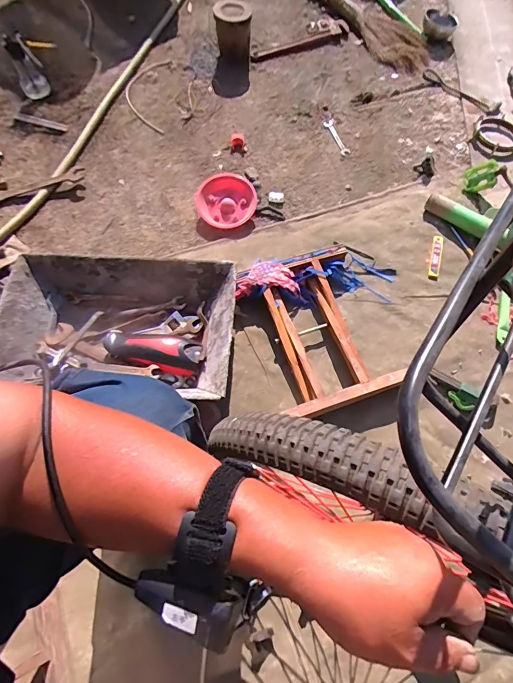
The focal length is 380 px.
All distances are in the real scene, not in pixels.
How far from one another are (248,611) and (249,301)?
0.615 m

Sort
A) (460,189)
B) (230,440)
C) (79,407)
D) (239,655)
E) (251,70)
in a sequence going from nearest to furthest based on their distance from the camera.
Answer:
1. (79,407)
2. (230,440)
3. (239,655)
4. (460,189)
5. (251,70)

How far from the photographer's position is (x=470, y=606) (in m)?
0.234

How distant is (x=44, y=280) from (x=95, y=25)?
972 mm

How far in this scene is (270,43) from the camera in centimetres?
119.3

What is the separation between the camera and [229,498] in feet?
0.828

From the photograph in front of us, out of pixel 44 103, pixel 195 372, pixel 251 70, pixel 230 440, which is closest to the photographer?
pixel 230 440

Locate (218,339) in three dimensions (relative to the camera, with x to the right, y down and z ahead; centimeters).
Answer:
(-7.9, -0.3, 81.4)

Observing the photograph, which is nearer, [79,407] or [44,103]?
[79,407]

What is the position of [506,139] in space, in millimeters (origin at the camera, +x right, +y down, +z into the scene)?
(733, -594, 1054)

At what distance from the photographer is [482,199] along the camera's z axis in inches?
39.50

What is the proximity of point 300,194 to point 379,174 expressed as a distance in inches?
9.81

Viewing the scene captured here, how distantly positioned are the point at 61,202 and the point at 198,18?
768mm

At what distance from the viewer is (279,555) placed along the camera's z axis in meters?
0.235

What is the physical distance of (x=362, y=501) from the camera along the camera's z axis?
0.303 metres

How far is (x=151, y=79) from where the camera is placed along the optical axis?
1225 millimetres

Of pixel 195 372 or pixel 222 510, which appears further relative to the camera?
pixel 195 372

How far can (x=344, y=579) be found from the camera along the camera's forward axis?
228 millimetres

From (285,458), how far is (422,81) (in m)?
1.364

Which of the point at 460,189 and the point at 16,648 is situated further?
the point at 460,189

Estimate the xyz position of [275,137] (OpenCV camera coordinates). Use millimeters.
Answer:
(61, -610, 1122)

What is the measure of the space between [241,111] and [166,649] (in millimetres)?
1330

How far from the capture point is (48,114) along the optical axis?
4.293ft
